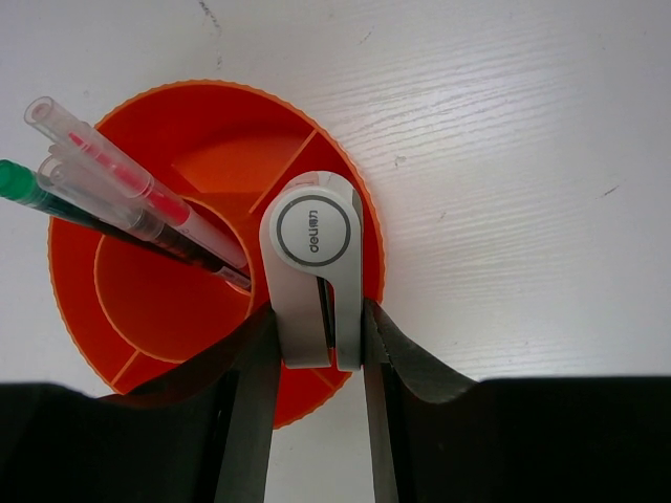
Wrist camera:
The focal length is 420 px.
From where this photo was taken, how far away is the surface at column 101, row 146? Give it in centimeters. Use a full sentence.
The camera sees the surface at column 101, row 146 at a depth of 10.4 centimeters.
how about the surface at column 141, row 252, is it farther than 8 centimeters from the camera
Yes.
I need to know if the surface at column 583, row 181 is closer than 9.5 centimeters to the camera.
No.
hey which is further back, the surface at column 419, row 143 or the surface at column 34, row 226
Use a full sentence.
Between the surface at column 419, row 143 and the surface at column 34, row 226, the greater distance from the camera belongs to the surface at column 34, row 226.
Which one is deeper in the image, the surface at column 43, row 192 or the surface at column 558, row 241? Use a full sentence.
Of the surface at column 558, row 241 and the surface at column 43, row 192, the camera is farther from the surface at column 558, row 241.
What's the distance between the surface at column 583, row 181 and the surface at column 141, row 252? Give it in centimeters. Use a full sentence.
A string stretched from the surface at column 583, row 181 to the surface at column 141, row 252 would measure 23.0 centimeters.
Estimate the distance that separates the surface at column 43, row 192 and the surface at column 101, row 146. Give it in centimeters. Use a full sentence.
A string stretched from the surface at column 43, row 192 to the surface at column 101, row 146 would measure 2.1 centimeters.
